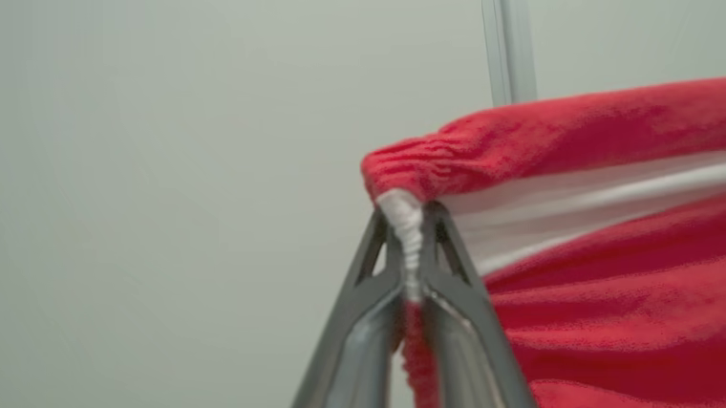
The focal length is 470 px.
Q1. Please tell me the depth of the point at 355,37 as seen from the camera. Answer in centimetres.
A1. 65.6 centimeters

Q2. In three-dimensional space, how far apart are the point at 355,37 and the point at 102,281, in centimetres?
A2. 43.2 centimeters

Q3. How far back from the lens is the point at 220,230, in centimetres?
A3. 59.1 centimeters

